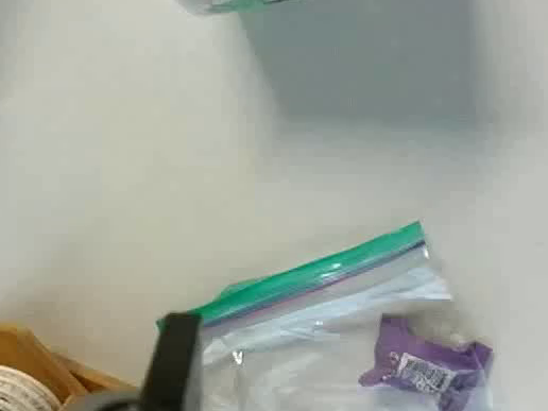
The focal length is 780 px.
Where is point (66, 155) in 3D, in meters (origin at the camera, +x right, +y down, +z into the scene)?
(-0.120, -0.029, 0.452)

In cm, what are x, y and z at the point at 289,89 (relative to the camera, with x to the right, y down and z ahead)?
(0.8, -5.9, 40.8)

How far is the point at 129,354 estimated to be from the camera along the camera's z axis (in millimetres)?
496

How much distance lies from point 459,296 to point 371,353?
0.059 meters

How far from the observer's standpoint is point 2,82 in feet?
1.459

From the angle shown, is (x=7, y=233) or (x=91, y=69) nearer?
(x=91, y=69)

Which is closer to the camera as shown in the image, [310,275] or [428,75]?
[428,75]

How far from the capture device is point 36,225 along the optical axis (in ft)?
1.560

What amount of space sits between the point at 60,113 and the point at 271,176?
0.126 metres

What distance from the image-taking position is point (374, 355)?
0.440 m

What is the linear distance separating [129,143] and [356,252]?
0.141 meters

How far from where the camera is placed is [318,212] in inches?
16.89

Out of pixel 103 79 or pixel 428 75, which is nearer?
pixel 428 75

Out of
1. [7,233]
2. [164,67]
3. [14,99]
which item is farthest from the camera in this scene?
[7,233]

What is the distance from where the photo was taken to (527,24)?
0.370 metres

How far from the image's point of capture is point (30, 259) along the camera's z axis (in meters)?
0.486

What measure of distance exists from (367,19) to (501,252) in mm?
140

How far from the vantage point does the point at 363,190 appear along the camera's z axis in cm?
41.8

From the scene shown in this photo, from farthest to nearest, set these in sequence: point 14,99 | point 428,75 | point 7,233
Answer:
point 7,233 → point 14,99 → point 428,75

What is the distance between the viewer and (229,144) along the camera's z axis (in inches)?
16.79

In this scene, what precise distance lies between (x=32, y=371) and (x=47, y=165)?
0.129 m

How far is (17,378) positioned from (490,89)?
0.315 meters

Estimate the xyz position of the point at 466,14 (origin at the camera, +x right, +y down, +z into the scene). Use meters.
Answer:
(0.090, -0.089, 0.374)
